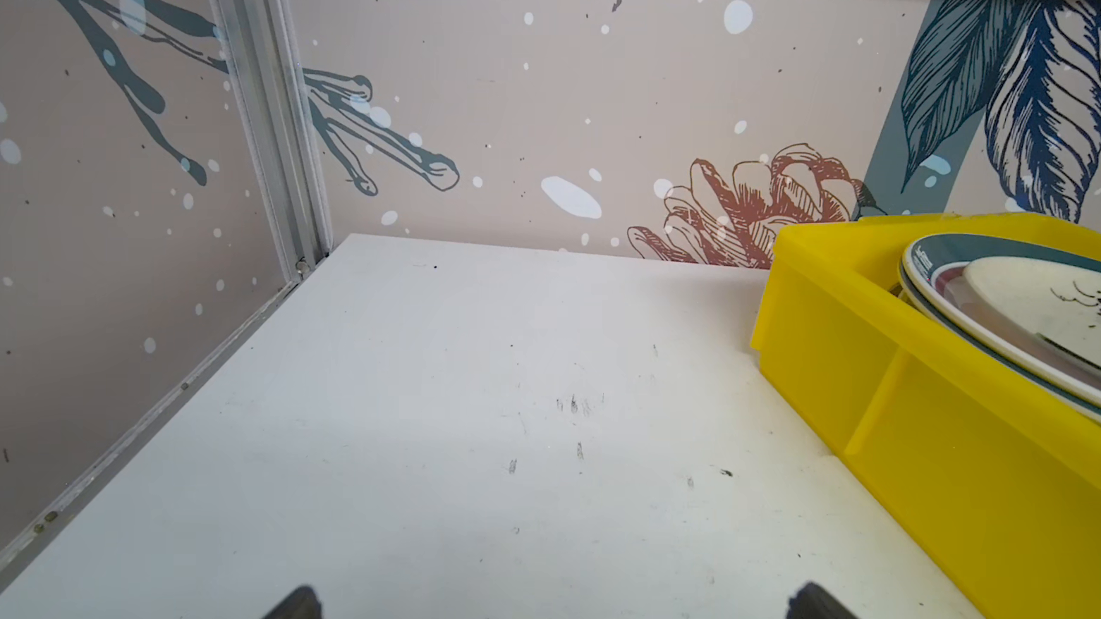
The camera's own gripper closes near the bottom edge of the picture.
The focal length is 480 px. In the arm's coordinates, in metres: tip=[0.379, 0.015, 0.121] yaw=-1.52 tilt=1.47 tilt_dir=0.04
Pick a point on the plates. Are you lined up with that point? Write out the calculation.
Plates: at (1081, 332)
Where the gripper would land if it went straight down: below the image
Error right in the image ~ 0.304 m
Error up in the image ~ 0.170 m
Image right, in the arm's axes = (cos(yaw), sin(yaw)) = (cos(-1.52), sin(-1.52)) = (0.051, -0.999)
Image up, in the arm's axes = (-sin(yaw), cos(yaw)) = (0.999, 0.051)
Move = error right * image right + error up * image up = 0.304 * (0.051, -0.999) + 0.170 * (0.999, 0.051) = (0.185, -0.295) m
New position = tip + move = (0.379, 0.015) + (0.185, -0.295) = (0.564, -0.280) m
Distance to move = sqrt(0.185**2 + (-0.295)**2) = 0.348 m
Lined up (within 0.02 m)? 0.348 >= 0.02, so no
